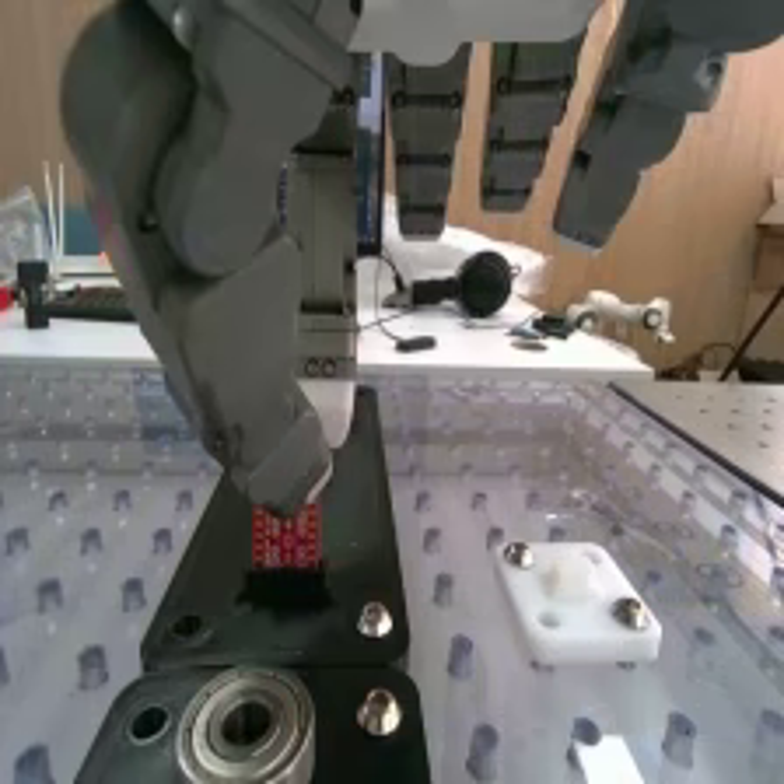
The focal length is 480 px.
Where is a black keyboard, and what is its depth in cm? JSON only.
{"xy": [96, 302], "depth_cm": 82.1}
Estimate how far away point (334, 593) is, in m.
0.14
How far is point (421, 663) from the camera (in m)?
0.13
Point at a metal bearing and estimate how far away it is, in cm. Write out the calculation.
Position in the image: (246, 726)
Opposite edges: (180, 726), (313, 726)
Size in pixels = 313 - 180 = 133 px
Physical size ≈ 2.4 cm
Distance from the camera = focal length × physical size / size in pixels = 480 × 2.4 / 133 = 8.7 cm
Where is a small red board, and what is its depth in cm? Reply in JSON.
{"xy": [295, 544], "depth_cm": 14.1}
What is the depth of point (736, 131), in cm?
261.6
